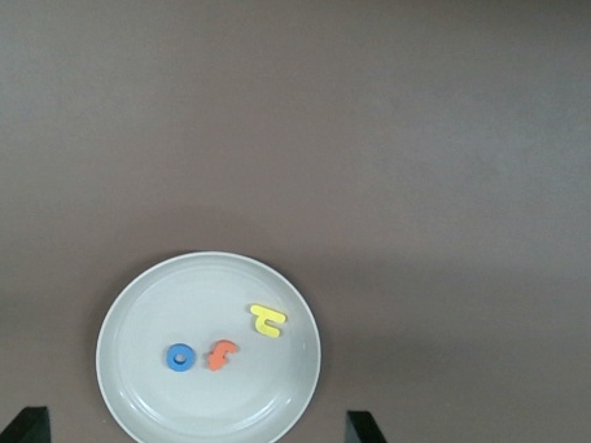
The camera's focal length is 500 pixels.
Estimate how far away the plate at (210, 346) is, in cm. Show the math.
Actual size ≈ 19.7 cm
Opposite edges: (96, 357), (319, 357)
Apparent size = 319 - 96 = 223 px
Depth = focal length * actual size / apparent size = 500 * 19.7 / 223 = 44.2 cm
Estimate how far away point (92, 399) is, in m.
0.466
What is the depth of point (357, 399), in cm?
48.4
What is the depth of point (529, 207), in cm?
46.6
